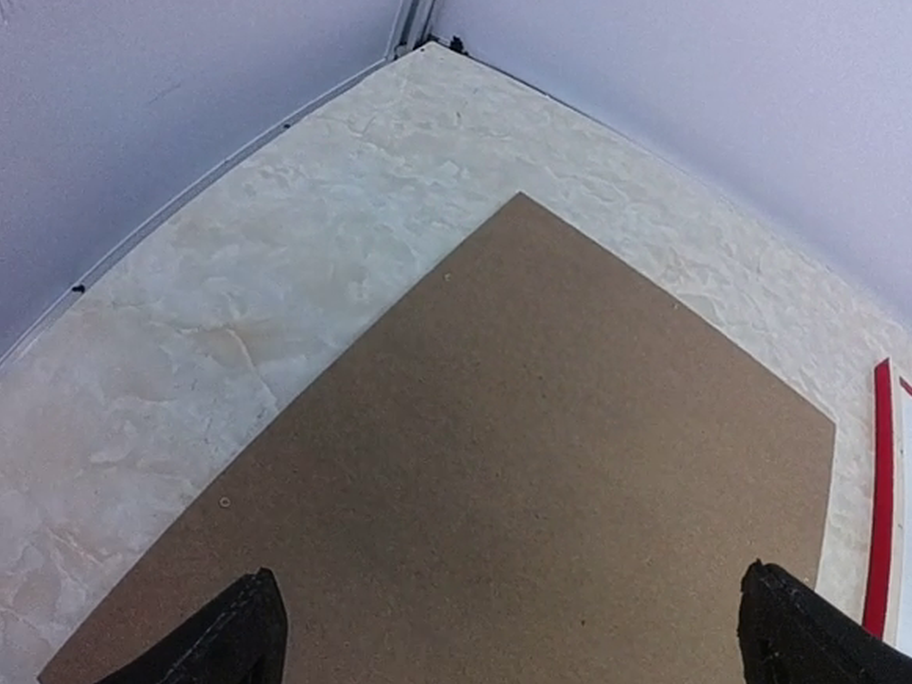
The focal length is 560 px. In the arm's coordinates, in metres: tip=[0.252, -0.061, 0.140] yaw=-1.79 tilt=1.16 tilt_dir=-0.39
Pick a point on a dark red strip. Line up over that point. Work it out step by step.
Dark red strip: pixel (879, 576)
Going straight down, the gripper lands at: (390, 658)
Offset right in the picture ≈ 0.316 m
Offset up in the picture ≈ 0.028 m
Picture right, in the arm's axes = (cos(yaw), sin(yaw)) = (cos(-1.79), sin(-1.79)) = (-0.217, -0.976)
Picture up, in the arm's axes = (-sin(yaw), cos(yaw)) = (0.976, -0.217)
Move = offset right × picture right + offset up × picture up = 0.316 × (-0.217, -0.976) + 0.028 × (0.976, -0.217) = (-0.041, -0.314) m
New position = tip + move = (0.252, -0.061) + (-0.041, -0.314) = (0.211, -0.375) m
Length of the move = √((-0.041)² + (-0.314)²) = 0.317 m
Lined up to begin with (within 0.02 m)? 0.317 ≥ 0.02, so no
